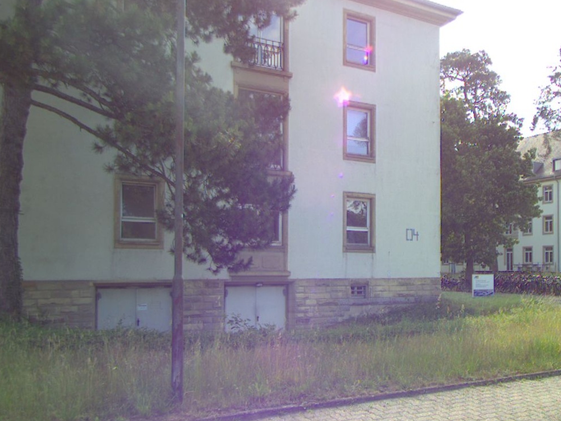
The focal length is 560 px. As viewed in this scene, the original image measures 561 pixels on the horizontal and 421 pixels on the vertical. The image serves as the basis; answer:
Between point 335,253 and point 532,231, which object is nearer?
point 335,253

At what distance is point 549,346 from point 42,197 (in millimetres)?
14461

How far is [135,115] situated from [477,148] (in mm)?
30241

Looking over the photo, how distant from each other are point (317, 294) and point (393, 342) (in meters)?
11.9

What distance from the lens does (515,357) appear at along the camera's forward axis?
7.57 metres

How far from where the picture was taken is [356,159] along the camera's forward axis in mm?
22068

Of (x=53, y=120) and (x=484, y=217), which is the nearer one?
(x=53, y=120)

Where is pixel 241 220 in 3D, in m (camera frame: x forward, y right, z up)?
(11.40, -0.77, -0.19)

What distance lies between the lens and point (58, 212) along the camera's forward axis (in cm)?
1727

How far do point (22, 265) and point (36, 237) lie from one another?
865mm

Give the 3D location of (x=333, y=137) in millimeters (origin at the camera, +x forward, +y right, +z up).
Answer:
(21705, 2056, 2678)

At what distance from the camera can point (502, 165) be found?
112 feet

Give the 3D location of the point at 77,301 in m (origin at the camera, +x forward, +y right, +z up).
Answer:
(17.25, -6.09, -2.65)

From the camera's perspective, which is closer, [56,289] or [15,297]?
[15,297]

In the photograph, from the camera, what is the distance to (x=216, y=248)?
43.2 ft

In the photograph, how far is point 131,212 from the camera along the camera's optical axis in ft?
60.2

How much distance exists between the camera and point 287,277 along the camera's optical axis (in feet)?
67.6

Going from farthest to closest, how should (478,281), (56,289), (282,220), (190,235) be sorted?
(478,281) → (282,220) → (56,289) → (190,235)

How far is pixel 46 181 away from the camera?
17.2 metres

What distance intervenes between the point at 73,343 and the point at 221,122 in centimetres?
430

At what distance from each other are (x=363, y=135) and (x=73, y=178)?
10968 mm

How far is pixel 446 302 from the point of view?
2133 cm

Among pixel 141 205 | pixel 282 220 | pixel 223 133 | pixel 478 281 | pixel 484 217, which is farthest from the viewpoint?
pixel 484 217
